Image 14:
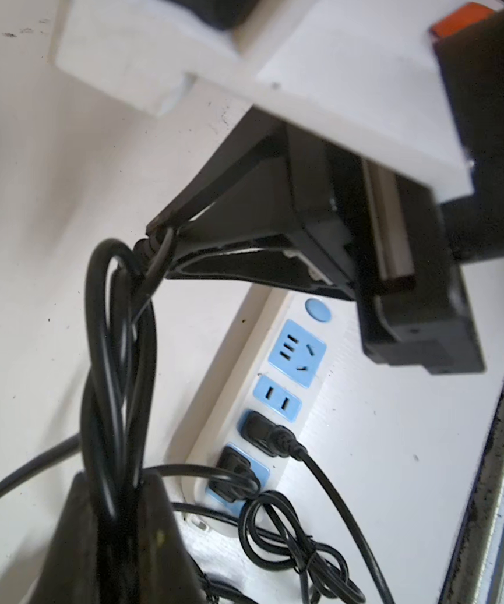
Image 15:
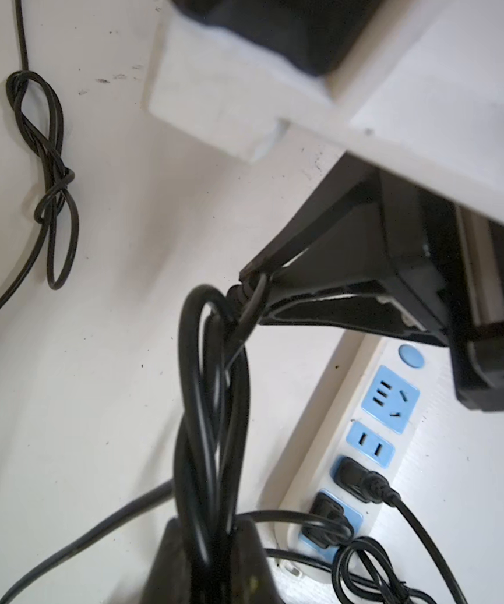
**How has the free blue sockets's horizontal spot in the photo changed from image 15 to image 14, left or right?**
left

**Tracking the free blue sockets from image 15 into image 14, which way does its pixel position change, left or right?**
left

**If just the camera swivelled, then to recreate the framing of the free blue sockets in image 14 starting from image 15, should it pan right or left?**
right

